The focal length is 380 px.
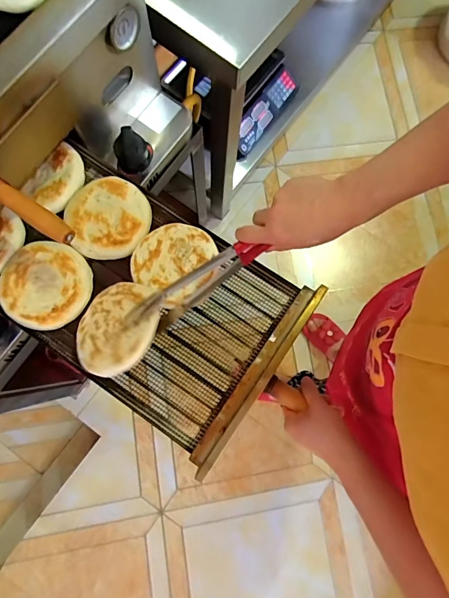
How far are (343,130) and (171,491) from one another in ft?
4.493

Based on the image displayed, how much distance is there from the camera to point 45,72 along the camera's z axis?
45.7 centimetres

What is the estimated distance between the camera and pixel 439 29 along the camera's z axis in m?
1.488

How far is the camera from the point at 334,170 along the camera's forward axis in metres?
1.394

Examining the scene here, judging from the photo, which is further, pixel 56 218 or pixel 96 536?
pixel 96 536

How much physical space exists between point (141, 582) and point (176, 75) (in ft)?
4.824

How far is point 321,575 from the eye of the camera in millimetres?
1186

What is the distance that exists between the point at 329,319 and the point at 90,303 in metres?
0.876

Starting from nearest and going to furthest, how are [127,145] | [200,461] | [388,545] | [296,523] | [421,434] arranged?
[421,434] < [388,545] < [200,461] < [127,145] < [296,523]

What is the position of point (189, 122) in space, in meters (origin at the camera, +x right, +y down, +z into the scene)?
(-0.064, -0.327, 0.697)

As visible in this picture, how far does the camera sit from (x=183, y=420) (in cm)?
54.2

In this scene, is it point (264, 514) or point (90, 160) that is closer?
point (90, 160)

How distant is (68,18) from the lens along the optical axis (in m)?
0.432

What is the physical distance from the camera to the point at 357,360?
54.7cm

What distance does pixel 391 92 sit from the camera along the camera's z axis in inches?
55.06

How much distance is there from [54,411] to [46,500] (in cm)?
27.4

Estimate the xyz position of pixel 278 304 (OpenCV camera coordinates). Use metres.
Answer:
(0.083, 0.008, 0.568)

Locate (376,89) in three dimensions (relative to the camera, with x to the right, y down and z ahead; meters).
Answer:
(0.582, -0.802, 1.394)

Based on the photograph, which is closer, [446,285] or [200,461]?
[446,285]

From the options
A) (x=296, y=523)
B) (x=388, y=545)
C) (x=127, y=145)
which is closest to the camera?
(x=388, y=545)

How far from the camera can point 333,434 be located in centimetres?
45.4

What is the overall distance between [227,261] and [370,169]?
194mm

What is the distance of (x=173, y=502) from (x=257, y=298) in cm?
89.0
